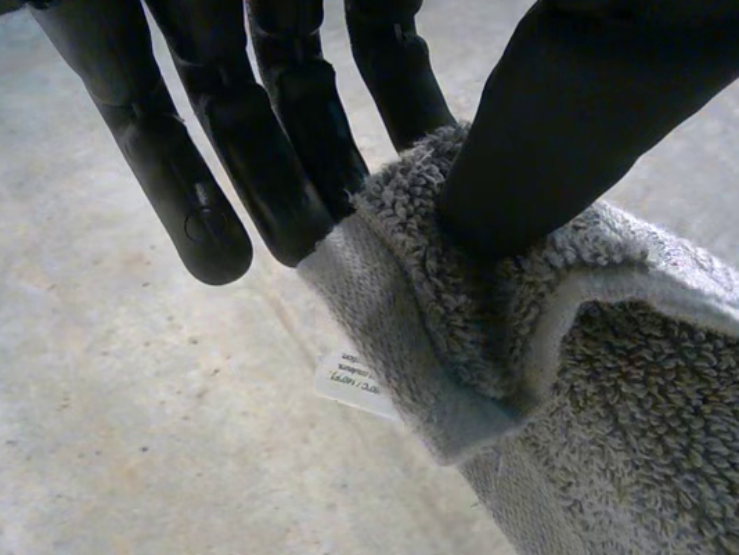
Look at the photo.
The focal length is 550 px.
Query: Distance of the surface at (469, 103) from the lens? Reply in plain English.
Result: Close to 120.0 cm.
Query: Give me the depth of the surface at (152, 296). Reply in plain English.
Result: 87.6 cm, roughly.
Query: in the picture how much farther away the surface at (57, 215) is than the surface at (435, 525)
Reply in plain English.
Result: by 21.1 cm
